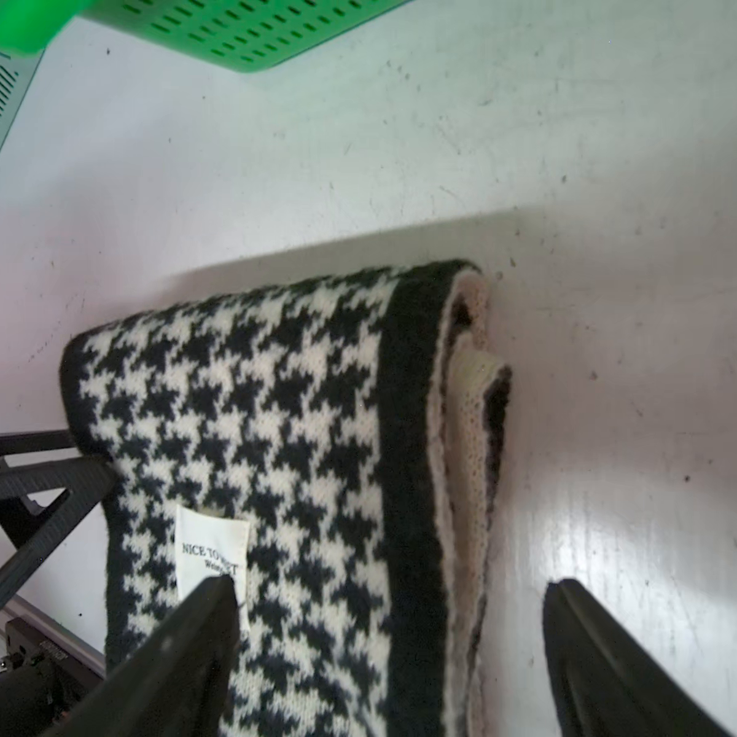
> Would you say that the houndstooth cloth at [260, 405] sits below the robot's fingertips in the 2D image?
No.
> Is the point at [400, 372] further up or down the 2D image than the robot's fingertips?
The point at [400, 372] is further up in the 2D image.
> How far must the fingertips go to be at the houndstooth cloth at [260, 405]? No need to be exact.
Close to 8 cm.
